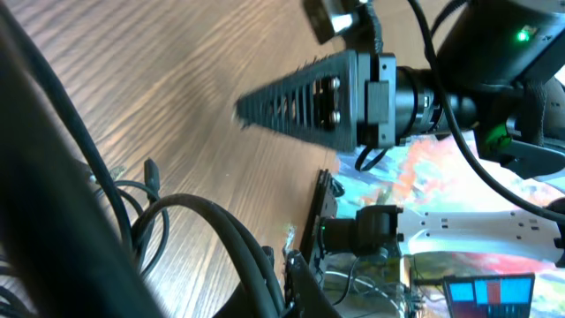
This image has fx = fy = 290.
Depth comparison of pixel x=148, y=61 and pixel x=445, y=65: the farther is pixel x=148, y=61.
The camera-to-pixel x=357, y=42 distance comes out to 23.0 centimetres.
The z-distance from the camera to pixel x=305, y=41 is 66.7 centimetres.
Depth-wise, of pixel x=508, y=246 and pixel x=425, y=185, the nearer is pixel x=508, y=246.
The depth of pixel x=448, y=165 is 113.9 centimetres.
